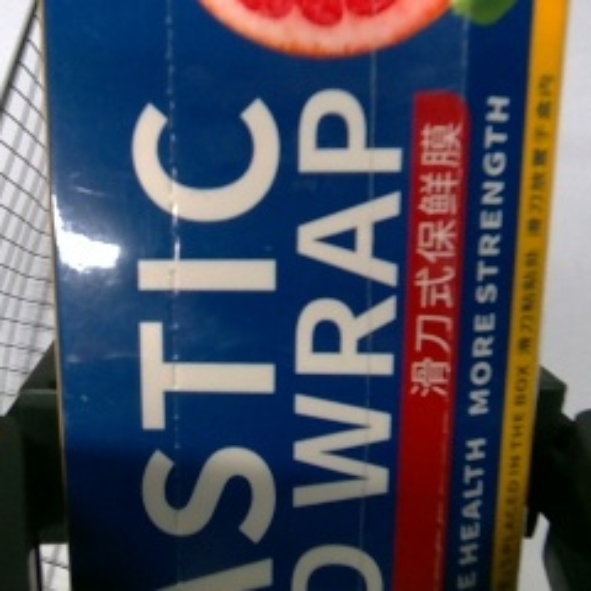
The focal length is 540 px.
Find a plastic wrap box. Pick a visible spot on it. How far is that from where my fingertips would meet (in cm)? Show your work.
Where the fingertips would meet: at (265, 326), depth ≈ 11.2 cm
Plastic wrap box: at (281, 321), depth ≈ 6.2 cm
Ahead = object depth − fingertip depth = 6.2 − 11.2 = -5.0 cm
Right of the fingertips ≈ -0.2 cm
Down from the fingertips ≈ -0.4 cm
Total distance = √(ahead² + right² + down²) = √((-5.0)² + (-0.2)² + (-0.4)²) = 5.0 cm
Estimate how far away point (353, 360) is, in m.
0.063
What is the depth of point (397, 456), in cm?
6.5
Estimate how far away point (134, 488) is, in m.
0.066
